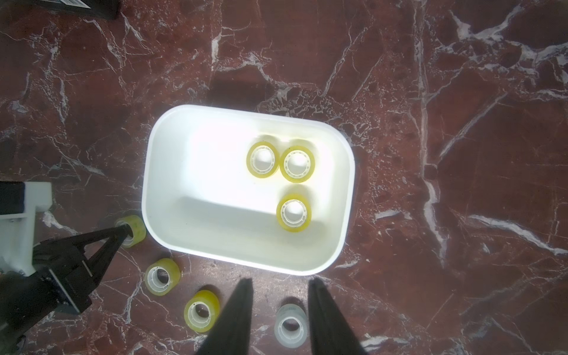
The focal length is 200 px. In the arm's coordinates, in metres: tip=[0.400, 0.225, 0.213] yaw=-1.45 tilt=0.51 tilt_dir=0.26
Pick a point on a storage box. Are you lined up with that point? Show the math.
Storage box: at (147, 184)
Going straight down, the gripper lands at: (290, 219)
Error right in the image ≈ -0.173 m
Error up in the image ≈ 0.044 m
Image right, in the arm's axes = (cos(yaw), sin(yaw)) = (cos(-1.45), sin(-1.45)) = (0.121, -0.993)
Image up, in the arm's axes = (-sin(yaw), cos(yaw)) = (0.993, 0.121)
Move = error right × image right + error up × image up = -0.173 × (0.121, -0.993) + 0.044 × (0.993, 0.121) = (0.023, 0.177) m
Target = tip + move = (0.400, 0.225) + (0.023, 0.177) = (0.423, 0.402) m
Length of the move = √(0.023² + 0.177²) = 0.178 m
Lined up (within 0.02 m)? 0.178 ≥ 0.02, so no
